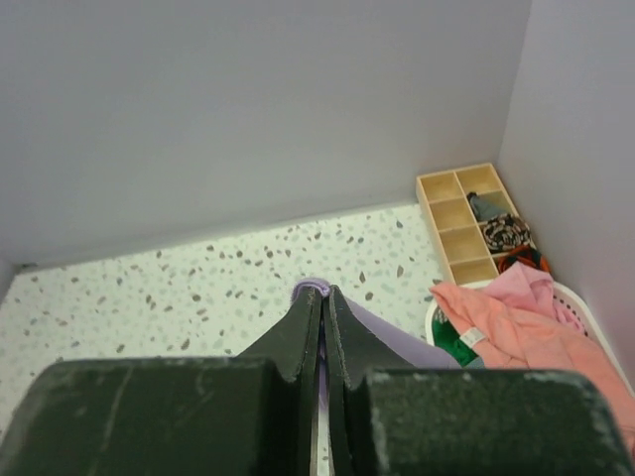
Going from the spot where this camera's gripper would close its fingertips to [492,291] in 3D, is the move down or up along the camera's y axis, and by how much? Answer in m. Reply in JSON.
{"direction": "down", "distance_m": 0.055}

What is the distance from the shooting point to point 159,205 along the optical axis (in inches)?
33.50

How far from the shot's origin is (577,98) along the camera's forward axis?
51.7 cm

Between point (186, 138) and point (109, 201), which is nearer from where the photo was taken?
point (186, 138)

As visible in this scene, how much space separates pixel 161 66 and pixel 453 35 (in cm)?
46.9

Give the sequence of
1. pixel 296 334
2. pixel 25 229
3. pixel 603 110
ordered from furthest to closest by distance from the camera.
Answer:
pixel 25 229
pixel 603 110
pixel 296 334

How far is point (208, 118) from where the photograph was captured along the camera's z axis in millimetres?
696

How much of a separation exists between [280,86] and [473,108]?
357mm

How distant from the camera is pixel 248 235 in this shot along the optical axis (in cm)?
89.2

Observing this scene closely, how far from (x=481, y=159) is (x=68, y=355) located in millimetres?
941

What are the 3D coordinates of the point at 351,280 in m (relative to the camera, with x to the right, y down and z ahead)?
(0.052, 0.071, 0.773)

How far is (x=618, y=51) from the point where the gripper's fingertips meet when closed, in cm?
49.4

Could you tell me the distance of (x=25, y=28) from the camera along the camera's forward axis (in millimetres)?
563

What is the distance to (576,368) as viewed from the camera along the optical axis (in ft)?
1.574

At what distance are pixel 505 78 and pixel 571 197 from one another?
0.252m

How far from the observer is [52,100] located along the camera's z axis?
64.8cm

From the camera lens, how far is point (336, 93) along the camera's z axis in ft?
2.223

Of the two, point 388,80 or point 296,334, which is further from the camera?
point 388,80

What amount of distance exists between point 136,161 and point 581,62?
0.748 m

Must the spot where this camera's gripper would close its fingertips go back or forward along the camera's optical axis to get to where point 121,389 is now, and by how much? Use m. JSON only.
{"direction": "back", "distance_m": 0.117}

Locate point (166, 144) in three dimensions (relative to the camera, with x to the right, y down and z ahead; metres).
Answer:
(-0.300, -0.188, 0.730)

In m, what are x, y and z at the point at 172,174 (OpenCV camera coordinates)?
(-0.310, -0.142, 0.787)

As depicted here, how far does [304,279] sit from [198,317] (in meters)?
0.225

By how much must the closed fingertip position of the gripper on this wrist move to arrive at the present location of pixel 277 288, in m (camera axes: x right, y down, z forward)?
(-0.096, 0.071, 0.643)

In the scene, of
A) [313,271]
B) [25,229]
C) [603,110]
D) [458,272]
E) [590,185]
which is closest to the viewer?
[603,110]

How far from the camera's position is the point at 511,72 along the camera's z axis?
670 millimetres

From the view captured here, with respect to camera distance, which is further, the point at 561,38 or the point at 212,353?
the point at 212,353
